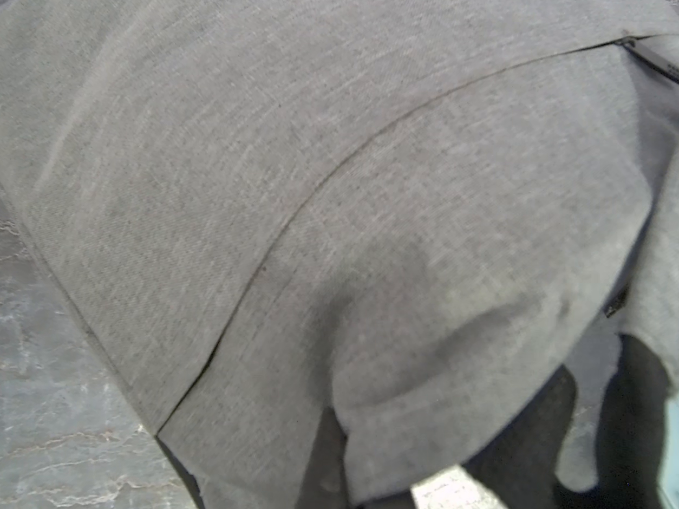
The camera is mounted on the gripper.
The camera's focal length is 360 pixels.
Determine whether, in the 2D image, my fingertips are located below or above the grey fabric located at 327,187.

Below.

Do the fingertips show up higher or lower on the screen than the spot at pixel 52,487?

Higher.

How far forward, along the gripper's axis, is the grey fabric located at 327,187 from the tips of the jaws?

Roughly 31 mm.

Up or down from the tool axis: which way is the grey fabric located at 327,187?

Up.

